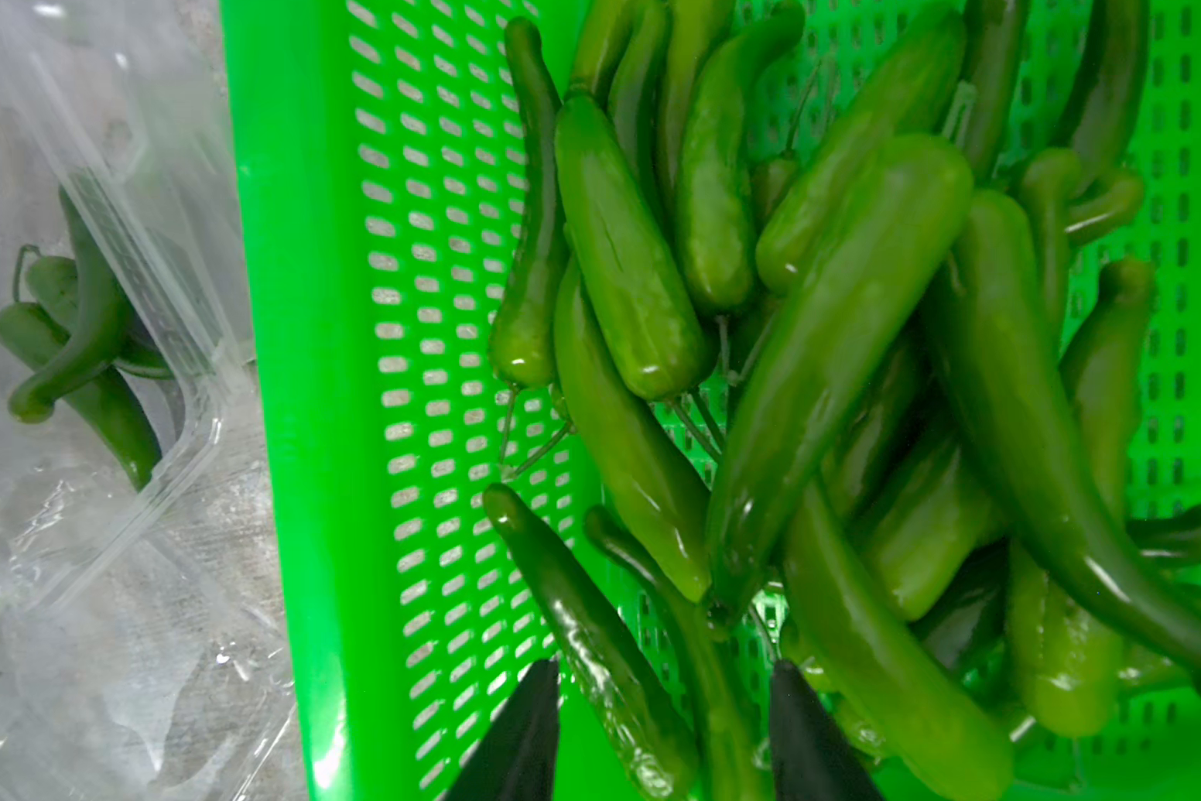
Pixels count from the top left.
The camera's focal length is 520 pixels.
Operator: What's the biggest dimension of the pepper at (620, 686)? I need it in centimeters.
Robot: 9.6
